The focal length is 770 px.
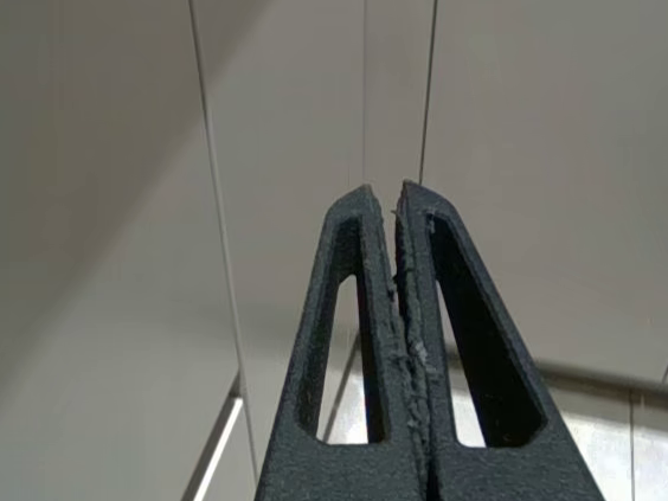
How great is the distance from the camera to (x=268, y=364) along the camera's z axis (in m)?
0.582

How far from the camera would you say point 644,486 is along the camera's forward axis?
3.157ft

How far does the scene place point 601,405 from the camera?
104.8cm

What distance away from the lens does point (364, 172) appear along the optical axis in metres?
0.828

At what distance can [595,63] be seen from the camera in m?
0.698

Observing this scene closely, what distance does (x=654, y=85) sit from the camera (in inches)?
27.53

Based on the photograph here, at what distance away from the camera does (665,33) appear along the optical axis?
2.183 feet
